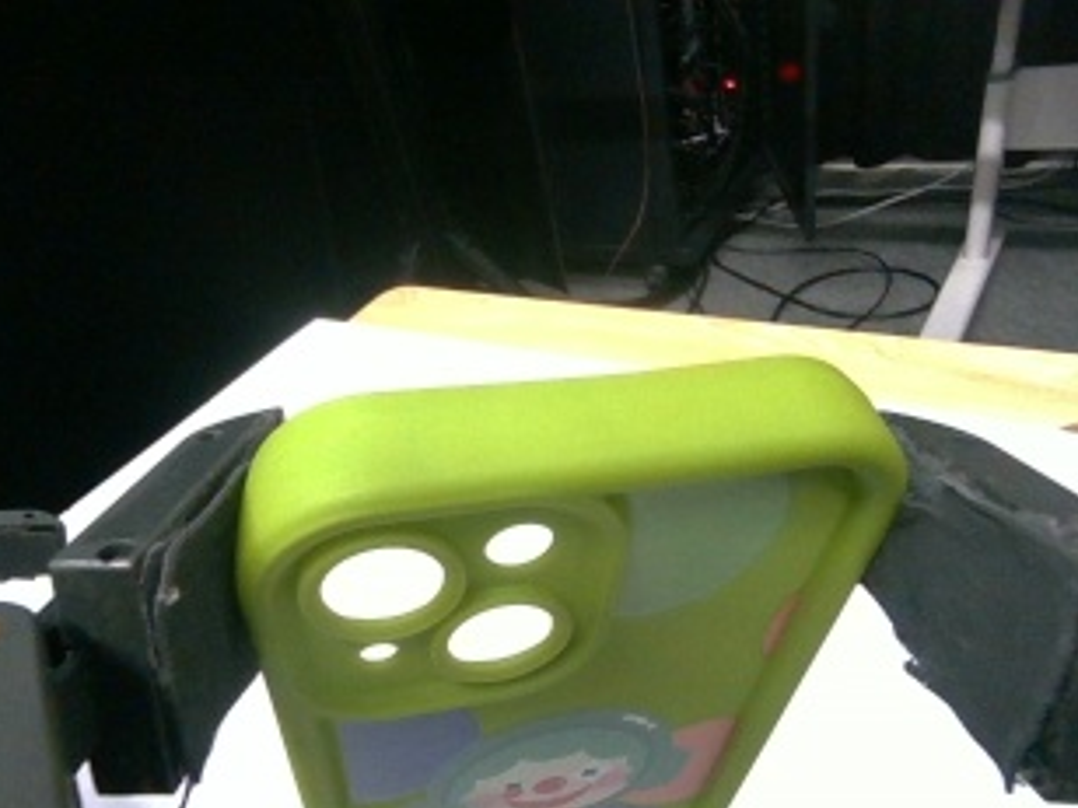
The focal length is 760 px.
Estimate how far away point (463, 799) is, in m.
0.116
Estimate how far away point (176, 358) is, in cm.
124.2
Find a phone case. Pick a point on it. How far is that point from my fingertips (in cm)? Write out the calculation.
Where the fingertips would meet: at (555, 471), depth ≈ 11.2 cm
Phone case: at (554, 557), depth ≈ 8.2 cm
Forward = object depth - fingertip depth = 8.2 - 11.2 = -3.0 cm
Right of the fingertips ≈ -0.2 cm
Down from the fingertips ≈ 0.7 cm
Straight-line distance = √(forward² + right² + down²) = √((-3.0)² + (-0.2)² + 0.7²) = 3.1 cm
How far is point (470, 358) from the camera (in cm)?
54.3
